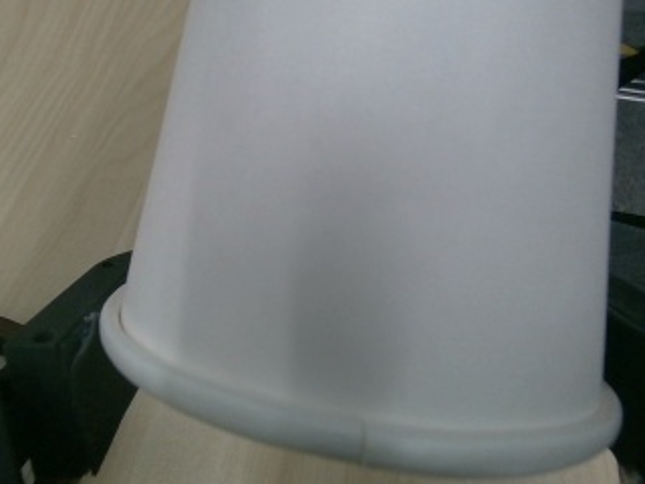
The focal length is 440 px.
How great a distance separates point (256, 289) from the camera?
0.185ft

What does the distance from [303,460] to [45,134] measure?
8.55 inches

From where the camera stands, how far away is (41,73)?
0.254m

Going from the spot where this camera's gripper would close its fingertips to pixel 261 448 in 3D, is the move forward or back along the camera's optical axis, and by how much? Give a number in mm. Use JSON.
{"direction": "forward", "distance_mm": 61}

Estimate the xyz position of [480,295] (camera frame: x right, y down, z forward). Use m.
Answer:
(0.020, 0.007, 0.056)

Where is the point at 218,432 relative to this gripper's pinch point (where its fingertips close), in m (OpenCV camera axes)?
(-0.045, 0.070, 0.062)

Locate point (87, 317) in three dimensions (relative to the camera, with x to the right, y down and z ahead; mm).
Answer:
(-36, 11, 64)

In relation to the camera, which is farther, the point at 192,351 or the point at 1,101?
the point at 1,101

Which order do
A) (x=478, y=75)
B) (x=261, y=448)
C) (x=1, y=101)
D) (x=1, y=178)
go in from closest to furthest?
(x=478, y=75)
(x=261, y=448)
(x=1, y=178)
(x=1, y=101)

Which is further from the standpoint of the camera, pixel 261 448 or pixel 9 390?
pixel 261 448

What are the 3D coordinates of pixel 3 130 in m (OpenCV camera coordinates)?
(-0.179, -0.063, 0.232)

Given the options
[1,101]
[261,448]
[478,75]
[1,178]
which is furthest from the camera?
[1,101]

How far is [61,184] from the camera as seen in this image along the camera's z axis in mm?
220

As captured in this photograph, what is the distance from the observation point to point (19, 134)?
23.2 centimetres

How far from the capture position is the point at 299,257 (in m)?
0.055

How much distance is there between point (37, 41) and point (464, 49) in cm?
31.0

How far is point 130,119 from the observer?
24.4cm

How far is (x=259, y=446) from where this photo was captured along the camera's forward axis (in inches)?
6.88

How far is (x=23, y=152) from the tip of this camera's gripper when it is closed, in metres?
0.208

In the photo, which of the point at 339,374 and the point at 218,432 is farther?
the point at 218,432

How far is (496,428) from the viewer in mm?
58

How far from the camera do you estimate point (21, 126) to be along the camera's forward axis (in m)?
0.235

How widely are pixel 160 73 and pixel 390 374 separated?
0.263 meters

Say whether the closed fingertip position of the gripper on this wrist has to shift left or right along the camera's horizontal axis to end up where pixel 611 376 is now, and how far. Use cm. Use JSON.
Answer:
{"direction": "right", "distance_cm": 4.2}

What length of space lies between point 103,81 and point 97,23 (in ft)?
0.183

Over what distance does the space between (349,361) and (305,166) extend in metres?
0.025

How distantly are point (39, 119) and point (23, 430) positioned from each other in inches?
9.27
